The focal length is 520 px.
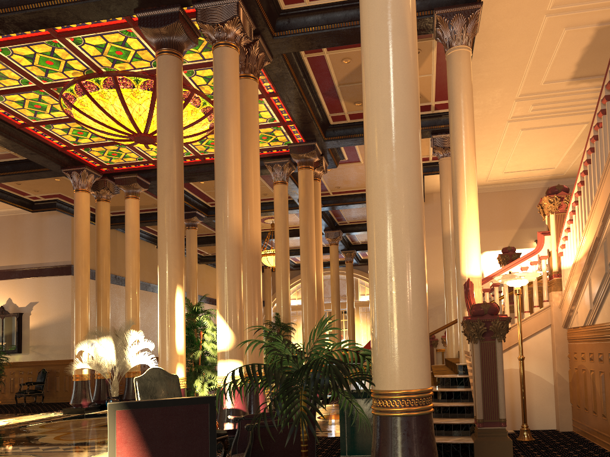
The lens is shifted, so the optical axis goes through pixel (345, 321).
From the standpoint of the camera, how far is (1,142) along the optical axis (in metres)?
10.9

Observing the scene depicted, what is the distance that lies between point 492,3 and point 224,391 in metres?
7.61

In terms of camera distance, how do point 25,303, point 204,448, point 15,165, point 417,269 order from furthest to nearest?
point 25,303 > point 15,165 > point 204,448 > point 417,269

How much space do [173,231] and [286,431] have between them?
3956 mm

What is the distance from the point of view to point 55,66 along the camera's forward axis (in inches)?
344

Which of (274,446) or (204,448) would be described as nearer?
(204,448)

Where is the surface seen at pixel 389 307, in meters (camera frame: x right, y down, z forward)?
(0.25, -0.08, 2.97)

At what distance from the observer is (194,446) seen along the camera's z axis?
3.28 metres

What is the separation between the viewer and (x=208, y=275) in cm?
2690

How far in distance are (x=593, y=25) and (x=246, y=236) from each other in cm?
656

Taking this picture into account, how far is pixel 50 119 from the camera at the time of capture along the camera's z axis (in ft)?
34.7

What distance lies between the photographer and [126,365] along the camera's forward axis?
13.0 m

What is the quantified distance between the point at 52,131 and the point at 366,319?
19.3 meters

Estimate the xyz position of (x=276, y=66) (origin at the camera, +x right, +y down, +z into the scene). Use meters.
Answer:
(-1.19, -4.18, 8.49)

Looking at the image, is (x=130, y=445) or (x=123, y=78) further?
(x=123, y=78)

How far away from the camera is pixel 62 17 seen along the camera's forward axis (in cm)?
707

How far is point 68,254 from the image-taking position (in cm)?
1649

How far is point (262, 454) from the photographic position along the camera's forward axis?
4048 millimetres

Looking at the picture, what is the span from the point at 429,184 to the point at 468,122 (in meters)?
9.23

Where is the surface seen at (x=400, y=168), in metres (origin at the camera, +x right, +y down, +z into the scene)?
(0.31, -0.89, 3.01)

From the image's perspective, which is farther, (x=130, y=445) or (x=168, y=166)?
(x=168, y=166)

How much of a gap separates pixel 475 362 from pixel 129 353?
402 inches

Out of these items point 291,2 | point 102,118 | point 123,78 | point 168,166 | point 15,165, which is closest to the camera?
point 168,166
